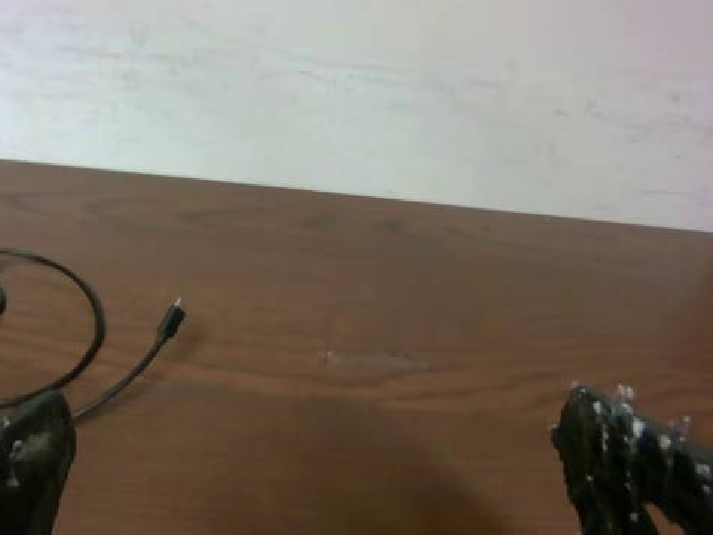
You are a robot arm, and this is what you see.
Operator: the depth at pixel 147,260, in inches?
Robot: Its depth is about 16.8 in.
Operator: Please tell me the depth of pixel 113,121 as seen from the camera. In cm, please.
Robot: Approximately 55.3 cm.
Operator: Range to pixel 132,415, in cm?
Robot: Somewhere near 28.4 cm.
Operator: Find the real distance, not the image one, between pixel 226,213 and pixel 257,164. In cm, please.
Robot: Straight line: 9.9 cm.
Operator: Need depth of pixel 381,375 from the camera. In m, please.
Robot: Looks like 0.351 m.
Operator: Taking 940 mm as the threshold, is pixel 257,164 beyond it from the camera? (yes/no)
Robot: no
